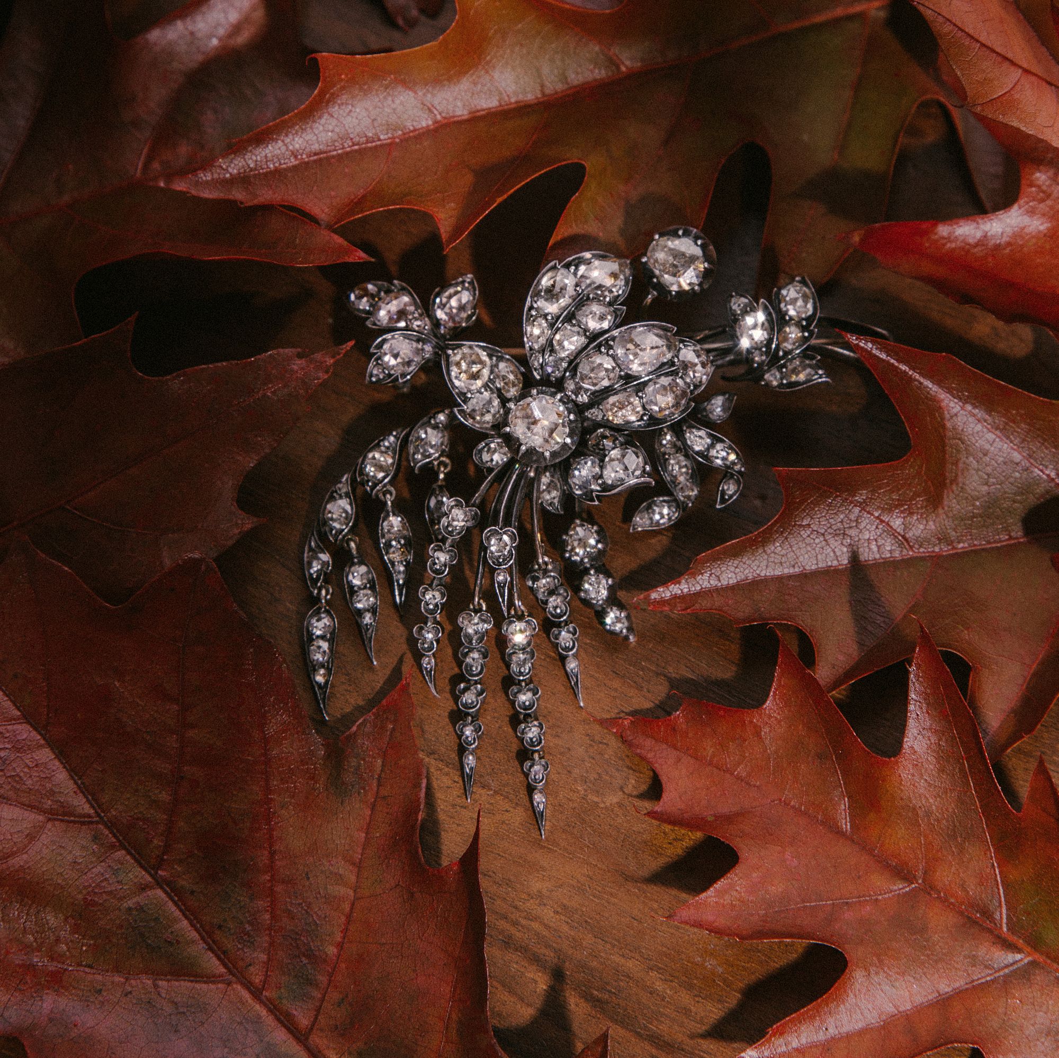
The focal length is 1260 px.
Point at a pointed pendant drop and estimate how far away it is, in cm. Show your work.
Pixel: (320, 652)
Endpoints: (319, 603), (325, 720)
Apparent span = √((325 − 319)² + (720 − 603)²) = 117 px
Physical span ≈ 1.6 cm
Depth = focal length × physical span ÷ apparent span = 1260 × 1.6 ÷ 117 = 17.2 cm
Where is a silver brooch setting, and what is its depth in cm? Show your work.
Pixel: (545, 460)
Endpoints: (321, 710), (715, 257)
Apparent span = √((715 − 321)² + (710 − 257)²) = 600 px
Physical span ≈ 8.5 cm
Depth = focal length × physical span ÷ apparent span = 1260 × 8.5 ÷ 600 = 17.9 cm
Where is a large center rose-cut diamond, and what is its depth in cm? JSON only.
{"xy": [542, 423], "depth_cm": 17.4}
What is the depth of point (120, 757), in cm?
15.8
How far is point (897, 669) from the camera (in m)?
0.18
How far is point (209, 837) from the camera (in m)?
0.16
